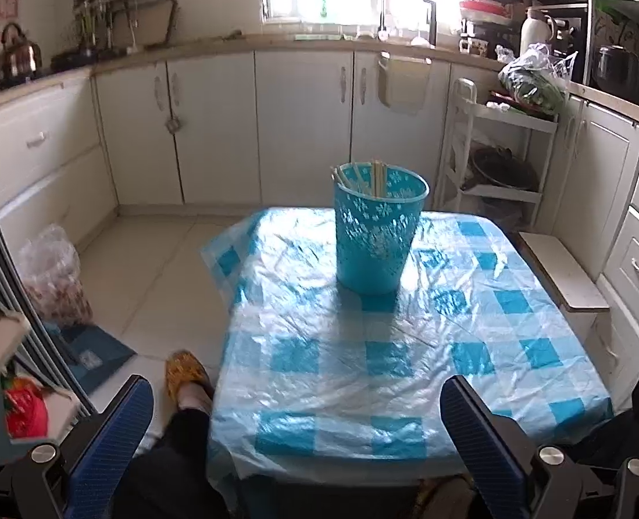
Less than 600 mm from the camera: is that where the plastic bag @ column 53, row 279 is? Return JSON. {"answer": false}
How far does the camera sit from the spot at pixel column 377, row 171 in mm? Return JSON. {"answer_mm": 528}
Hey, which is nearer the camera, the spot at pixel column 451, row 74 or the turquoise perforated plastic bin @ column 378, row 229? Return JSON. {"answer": "turquoise perforated plastic bin @ column 378, row 229"}
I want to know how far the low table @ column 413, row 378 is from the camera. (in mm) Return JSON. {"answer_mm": 395}
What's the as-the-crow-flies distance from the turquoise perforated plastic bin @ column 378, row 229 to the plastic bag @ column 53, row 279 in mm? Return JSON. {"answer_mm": 936}
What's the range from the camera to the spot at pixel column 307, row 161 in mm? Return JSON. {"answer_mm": 1454}
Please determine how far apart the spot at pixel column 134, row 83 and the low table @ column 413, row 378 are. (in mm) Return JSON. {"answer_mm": 1536}
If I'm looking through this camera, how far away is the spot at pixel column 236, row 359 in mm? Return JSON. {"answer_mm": 402}
